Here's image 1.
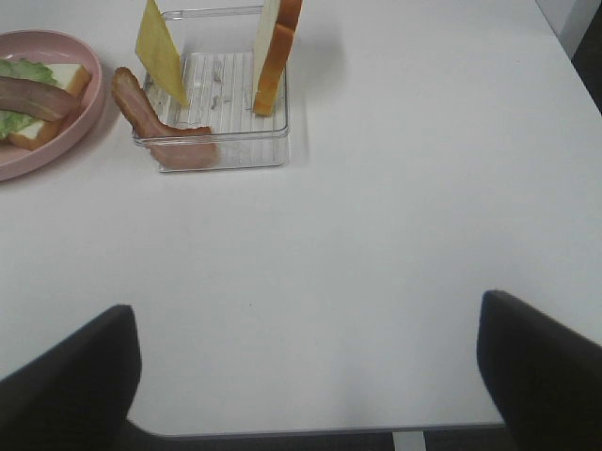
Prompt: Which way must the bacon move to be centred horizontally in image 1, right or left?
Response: right

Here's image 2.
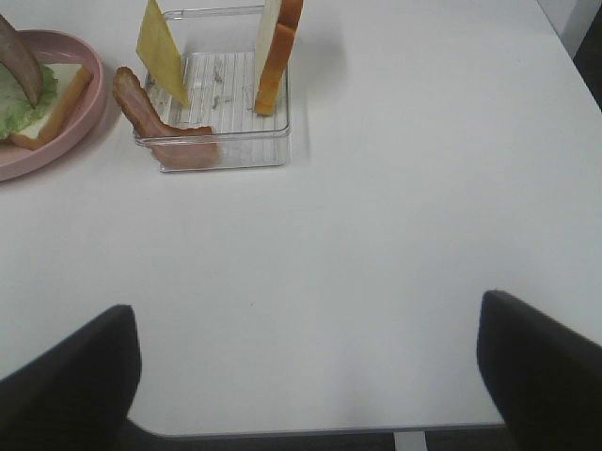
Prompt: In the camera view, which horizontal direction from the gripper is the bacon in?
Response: left

